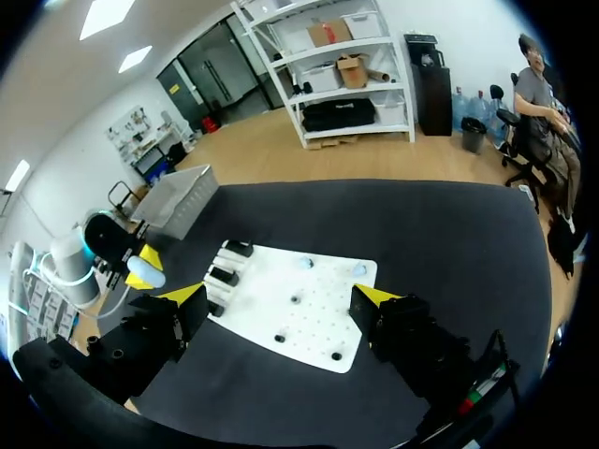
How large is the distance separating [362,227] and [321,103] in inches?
79.56

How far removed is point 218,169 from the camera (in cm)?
258.2

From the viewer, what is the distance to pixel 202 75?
3.055 meters

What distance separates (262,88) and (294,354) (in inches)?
159.21

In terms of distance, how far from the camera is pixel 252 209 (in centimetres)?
45.5

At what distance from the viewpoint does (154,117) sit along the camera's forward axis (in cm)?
332.9

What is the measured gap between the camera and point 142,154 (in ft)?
10.319

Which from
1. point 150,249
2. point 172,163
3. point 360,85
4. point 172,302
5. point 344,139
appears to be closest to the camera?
point 172,302

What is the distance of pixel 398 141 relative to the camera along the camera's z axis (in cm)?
156.9

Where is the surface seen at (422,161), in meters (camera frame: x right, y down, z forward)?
(1.113, -0.470, 1.300)

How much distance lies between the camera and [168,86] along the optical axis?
3.287m

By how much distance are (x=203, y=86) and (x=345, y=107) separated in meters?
3.352

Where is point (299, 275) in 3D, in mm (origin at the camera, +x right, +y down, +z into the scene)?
(20, 86, 292)

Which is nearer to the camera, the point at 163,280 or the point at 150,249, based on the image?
the point at 163,280

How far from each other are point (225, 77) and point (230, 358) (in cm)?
431.0

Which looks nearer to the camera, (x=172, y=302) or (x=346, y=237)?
(x=172, y=302)

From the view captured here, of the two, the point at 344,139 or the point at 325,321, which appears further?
the point at 344,139

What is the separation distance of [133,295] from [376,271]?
0.620 m

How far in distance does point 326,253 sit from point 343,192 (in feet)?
0.458

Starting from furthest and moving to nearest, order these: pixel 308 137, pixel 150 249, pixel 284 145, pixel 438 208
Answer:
pixel 284 145 → pixel 308 137 → pixel 438 208 → pixel 150 249

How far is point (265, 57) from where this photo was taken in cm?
132.6

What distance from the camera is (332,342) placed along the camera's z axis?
0.684 ft

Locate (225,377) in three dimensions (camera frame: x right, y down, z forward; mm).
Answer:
(-93, 241, 217)
